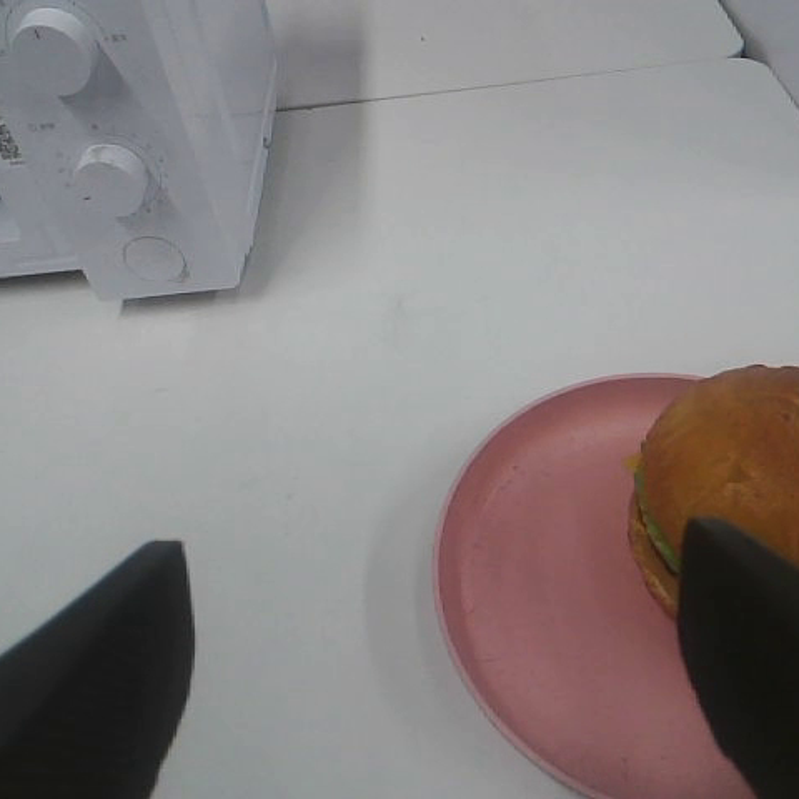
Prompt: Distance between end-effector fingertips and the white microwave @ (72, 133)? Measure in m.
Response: 0.414

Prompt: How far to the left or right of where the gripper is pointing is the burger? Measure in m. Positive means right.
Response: +0.127

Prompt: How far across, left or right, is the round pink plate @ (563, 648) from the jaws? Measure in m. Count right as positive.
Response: +0.060

